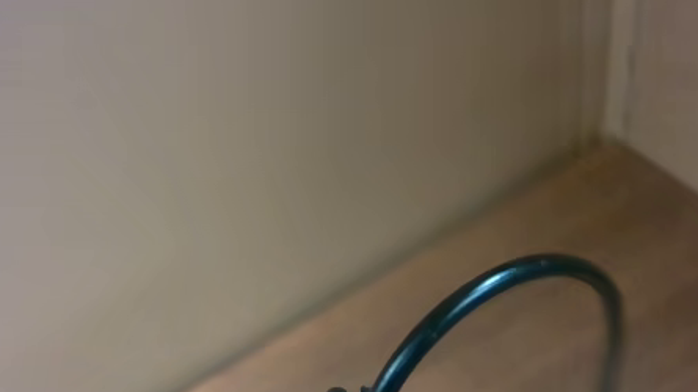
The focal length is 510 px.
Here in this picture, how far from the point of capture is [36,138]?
36.9cm

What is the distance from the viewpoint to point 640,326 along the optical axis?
46.5cm

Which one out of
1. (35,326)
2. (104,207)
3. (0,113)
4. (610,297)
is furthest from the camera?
(610,297)

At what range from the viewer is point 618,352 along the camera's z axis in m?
0.46

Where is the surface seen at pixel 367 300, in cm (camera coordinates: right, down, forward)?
(2.2, 12.1, 58.4)

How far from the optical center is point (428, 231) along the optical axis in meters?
0.61

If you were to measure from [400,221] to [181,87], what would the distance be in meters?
0.29

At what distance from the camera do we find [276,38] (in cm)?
40.0

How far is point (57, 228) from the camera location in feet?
1.36

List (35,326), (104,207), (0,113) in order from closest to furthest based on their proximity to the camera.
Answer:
(0,113) → (104,207) → (35,326)

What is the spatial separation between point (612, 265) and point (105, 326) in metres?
0.52

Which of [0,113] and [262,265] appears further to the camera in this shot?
[262,265]

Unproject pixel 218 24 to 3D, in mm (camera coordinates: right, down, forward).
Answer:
(-93, -123, 376)

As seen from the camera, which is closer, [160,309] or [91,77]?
[91,77]

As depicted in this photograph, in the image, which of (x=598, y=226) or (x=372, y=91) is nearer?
(x=372, y=91)

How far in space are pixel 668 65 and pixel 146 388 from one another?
649 millimetres

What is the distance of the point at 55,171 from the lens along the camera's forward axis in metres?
0.39

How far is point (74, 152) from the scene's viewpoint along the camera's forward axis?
38.6cm

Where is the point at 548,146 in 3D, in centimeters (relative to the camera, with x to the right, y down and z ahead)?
(23.9, -5.9, 60.8)

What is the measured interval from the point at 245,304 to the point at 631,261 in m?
0.41

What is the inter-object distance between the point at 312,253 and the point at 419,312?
0.13m

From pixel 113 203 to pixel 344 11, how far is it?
0.24 m

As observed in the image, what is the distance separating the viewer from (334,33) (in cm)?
41.7
